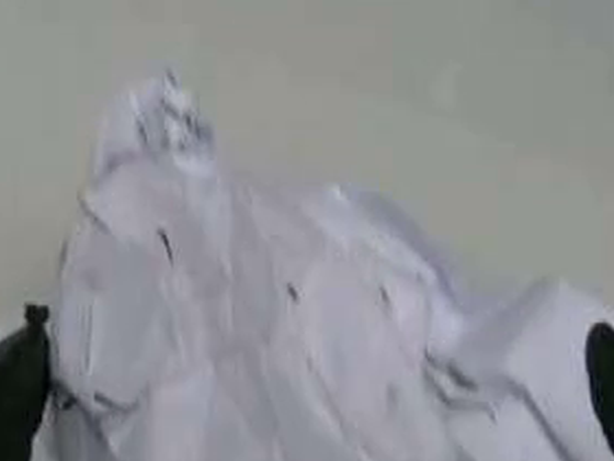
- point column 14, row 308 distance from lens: 7 inches
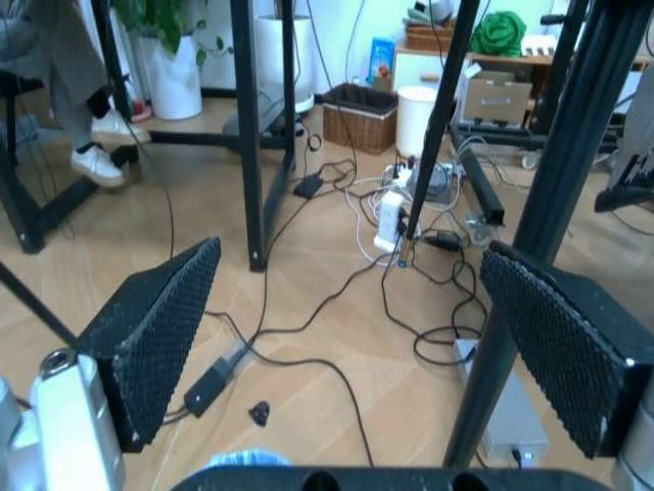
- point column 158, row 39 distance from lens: 82 inches
